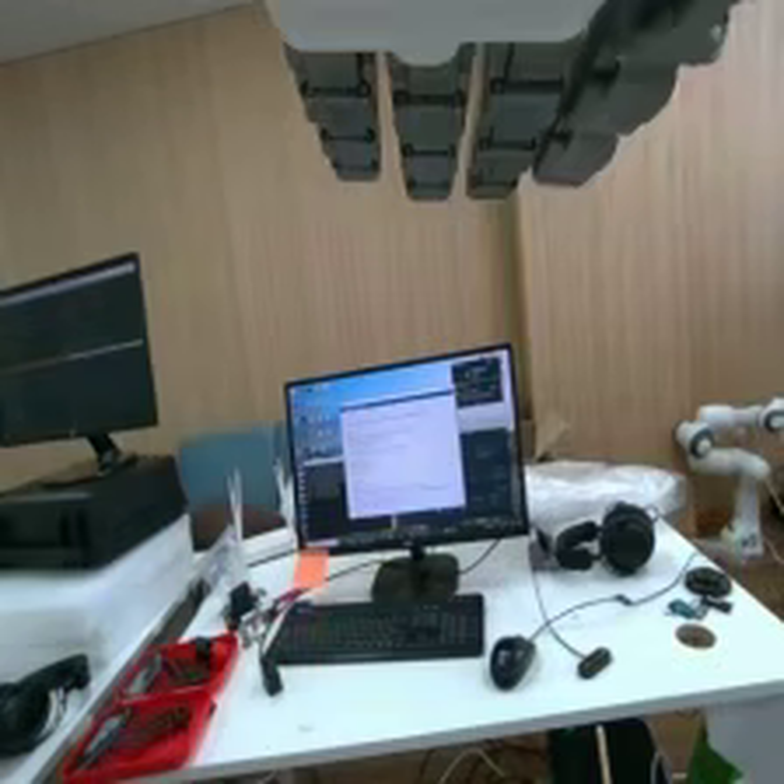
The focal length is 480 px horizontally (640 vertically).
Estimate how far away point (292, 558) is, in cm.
139.3
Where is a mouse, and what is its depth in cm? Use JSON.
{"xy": [509, 659], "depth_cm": 81.5}
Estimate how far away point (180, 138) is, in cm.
272.8
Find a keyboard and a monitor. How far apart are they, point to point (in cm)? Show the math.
Keyboard: at (358, 631), depth ≈ 98.3 cm
Monitor: at (418, 456), depth ≈ 111.0 cm
Difference across the image ≈ 28.8 cm
Depth difference = 111.0 - 98.3 = 12.7 cm
Straight-line distance = √(difference across the image² + depth difference²) = √(28.8² + 12.7²) = 31.5 cm
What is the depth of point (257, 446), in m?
2.58
